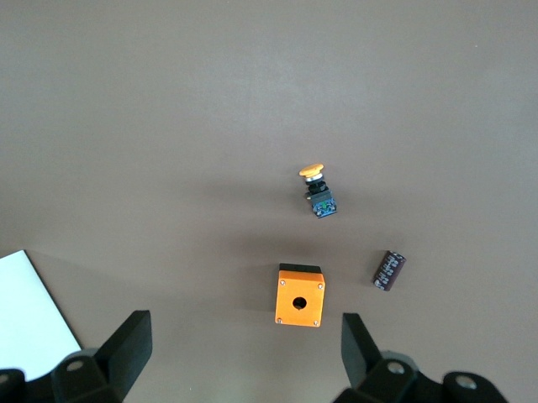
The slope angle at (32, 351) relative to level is 83°.
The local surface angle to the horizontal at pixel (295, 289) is 2°.
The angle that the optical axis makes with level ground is 78°.
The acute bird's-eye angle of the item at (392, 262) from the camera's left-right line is 64°.
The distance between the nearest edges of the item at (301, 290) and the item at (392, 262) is 90 millimetres.
